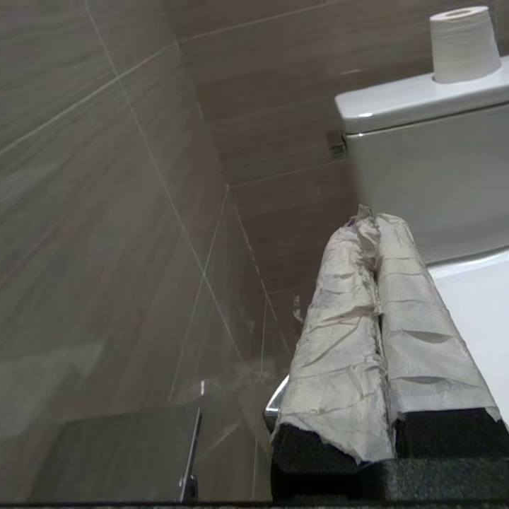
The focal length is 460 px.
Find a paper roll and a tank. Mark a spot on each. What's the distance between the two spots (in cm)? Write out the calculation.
Paper roll: at (466, 54), depth ≈ 73.9 cm
Tank: at (472, 150), depth ≈ 74.4 cm
Offset in the image plane ≈ 15.7 cm
Depth offset = 74.4 - 73.9 = 0.5 cm
Straight-line distance = sqrt(offset in the image plane^2 + depth offset^2) = sqrt(15.7^2 + 0.5^2) = 15.7 cm
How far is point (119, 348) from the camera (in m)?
0.437
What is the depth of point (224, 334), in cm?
76.2
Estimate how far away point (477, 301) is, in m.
0.736
